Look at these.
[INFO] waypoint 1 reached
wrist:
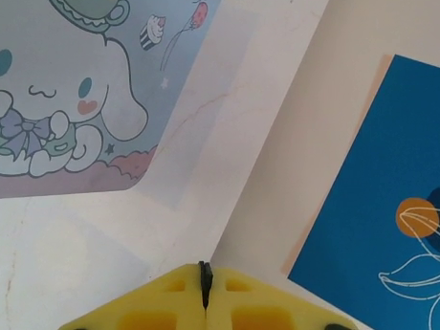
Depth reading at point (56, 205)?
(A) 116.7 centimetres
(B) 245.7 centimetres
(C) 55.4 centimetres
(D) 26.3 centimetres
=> D
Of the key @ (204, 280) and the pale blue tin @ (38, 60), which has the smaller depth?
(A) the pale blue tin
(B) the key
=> B
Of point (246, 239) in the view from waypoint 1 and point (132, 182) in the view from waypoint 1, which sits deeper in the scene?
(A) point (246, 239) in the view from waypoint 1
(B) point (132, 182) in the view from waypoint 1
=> A
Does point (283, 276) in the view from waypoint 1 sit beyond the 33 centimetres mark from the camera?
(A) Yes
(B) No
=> A
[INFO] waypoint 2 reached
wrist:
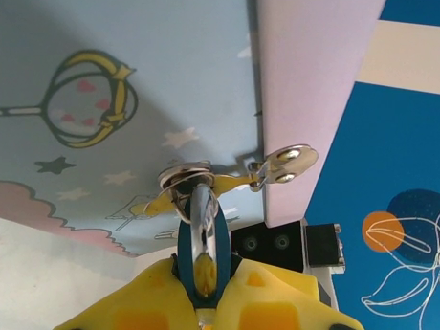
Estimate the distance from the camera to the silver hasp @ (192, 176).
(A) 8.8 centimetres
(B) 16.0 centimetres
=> A
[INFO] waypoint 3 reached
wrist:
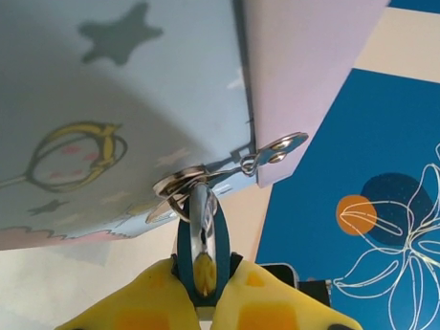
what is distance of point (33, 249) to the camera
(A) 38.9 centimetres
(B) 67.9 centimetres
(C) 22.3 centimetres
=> C
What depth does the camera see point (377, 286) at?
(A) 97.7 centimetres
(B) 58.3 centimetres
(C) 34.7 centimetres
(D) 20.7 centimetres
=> B
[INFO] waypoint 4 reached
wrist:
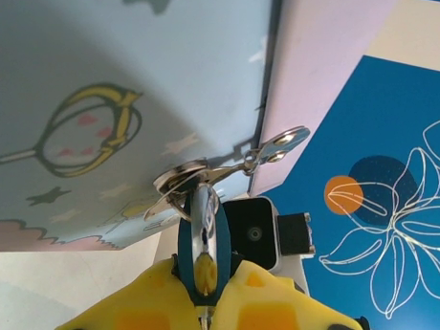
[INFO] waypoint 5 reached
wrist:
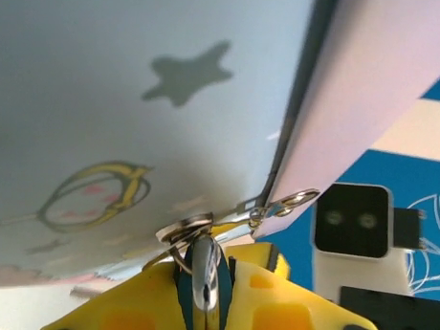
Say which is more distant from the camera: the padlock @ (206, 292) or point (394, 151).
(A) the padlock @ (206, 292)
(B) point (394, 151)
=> B
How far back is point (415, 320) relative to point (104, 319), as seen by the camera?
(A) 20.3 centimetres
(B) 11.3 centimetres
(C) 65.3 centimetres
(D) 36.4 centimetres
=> B
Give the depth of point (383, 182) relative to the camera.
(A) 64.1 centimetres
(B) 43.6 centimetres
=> A
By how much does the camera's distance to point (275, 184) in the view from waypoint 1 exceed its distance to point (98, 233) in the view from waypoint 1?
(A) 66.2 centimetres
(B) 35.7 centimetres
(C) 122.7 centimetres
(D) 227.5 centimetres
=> B
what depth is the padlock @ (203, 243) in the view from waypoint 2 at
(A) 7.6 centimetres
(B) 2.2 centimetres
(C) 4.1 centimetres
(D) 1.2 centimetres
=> A
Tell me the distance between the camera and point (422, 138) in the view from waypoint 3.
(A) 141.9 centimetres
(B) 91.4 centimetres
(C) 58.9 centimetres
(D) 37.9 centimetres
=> C
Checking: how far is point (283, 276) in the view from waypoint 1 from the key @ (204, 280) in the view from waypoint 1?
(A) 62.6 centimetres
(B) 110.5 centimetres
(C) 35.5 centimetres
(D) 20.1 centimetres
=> A
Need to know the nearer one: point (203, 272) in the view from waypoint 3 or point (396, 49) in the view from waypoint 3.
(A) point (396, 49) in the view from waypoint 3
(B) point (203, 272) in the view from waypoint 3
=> B
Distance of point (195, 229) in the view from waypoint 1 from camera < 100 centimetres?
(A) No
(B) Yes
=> B
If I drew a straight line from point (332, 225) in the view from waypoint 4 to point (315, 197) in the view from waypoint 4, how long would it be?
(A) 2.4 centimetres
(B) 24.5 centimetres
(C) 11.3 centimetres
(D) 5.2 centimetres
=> D
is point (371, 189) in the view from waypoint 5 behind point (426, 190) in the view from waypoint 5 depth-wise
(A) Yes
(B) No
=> B
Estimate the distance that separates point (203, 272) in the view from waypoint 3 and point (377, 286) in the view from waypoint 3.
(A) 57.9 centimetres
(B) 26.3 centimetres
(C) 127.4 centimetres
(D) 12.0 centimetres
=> A
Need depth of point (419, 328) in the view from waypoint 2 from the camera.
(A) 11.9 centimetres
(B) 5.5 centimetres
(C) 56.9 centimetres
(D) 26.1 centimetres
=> C
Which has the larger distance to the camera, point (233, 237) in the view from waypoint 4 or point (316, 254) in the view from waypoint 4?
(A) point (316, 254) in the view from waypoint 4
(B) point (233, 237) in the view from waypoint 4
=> A
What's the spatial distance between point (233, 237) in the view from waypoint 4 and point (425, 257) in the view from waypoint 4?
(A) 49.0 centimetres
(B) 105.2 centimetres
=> A
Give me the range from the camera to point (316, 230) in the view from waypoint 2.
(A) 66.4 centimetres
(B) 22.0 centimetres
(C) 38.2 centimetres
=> B
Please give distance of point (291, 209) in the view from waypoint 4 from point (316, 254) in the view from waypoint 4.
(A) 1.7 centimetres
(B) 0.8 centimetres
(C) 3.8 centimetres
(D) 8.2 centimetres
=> D
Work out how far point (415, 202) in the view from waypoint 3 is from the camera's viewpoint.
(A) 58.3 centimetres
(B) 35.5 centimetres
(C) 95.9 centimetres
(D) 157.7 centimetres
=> A
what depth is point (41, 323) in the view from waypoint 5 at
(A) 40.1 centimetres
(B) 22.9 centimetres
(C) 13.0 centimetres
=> B
